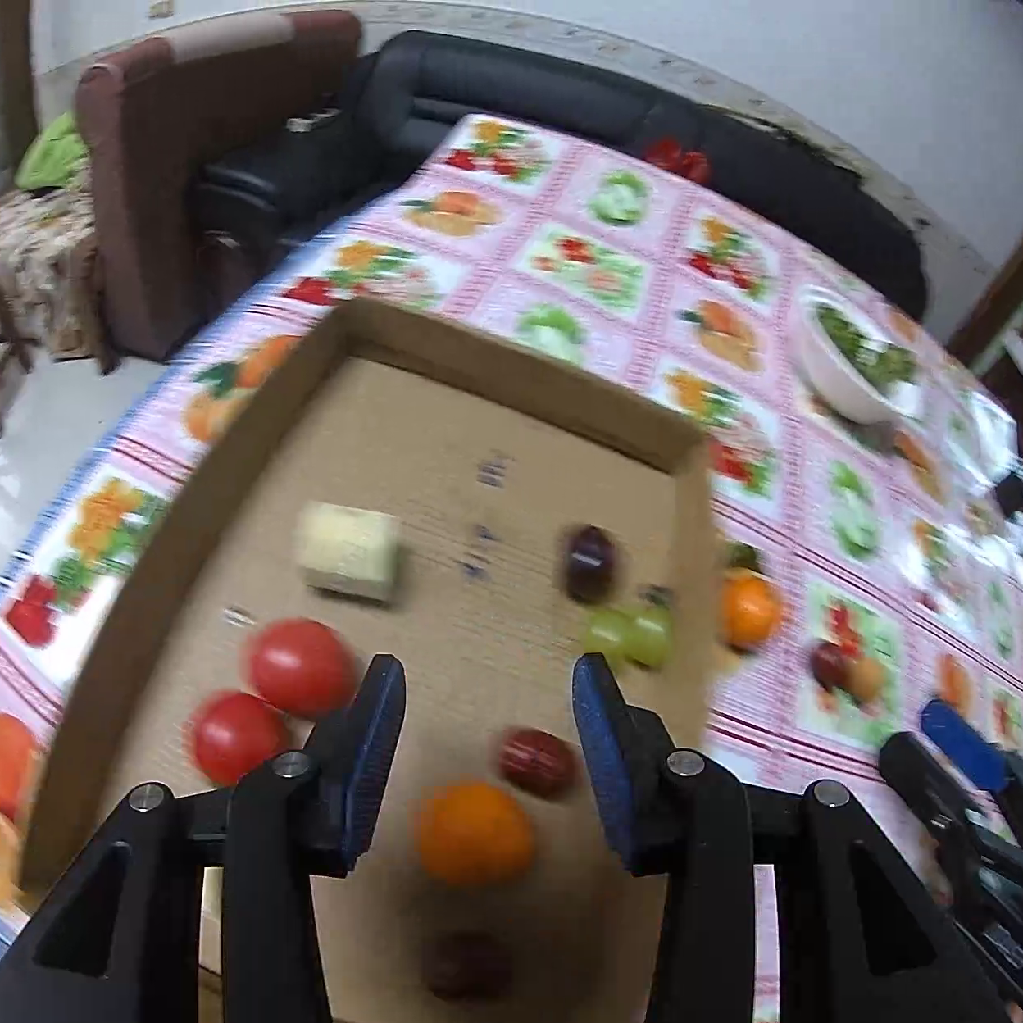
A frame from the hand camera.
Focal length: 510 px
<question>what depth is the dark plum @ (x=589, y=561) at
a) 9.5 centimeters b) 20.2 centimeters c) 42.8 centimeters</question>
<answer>b) 20.2 centimeters</answer>
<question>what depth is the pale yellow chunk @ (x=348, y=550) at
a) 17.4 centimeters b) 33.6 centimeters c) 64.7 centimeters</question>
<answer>a) 17.4 centimeters</answer>
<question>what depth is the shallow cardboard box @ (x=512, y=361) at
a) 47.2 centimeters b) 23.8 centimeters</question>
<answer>b) 23.8 centimeters</answer>
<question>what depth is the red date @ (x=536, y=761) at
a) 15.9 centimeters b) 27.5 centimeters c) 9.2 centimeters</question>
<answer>a) 15.9 centimeters</answer>
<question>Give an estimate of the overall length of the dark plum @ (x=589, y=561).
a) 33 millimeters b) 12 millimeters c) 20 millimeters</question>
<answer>a) 33 millimeters</answer>
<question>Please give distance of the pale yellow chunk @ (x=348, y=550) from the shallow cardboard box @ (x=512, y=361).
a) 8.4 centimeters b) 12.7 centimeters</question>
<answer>b) 12.7 centimeters</answer>
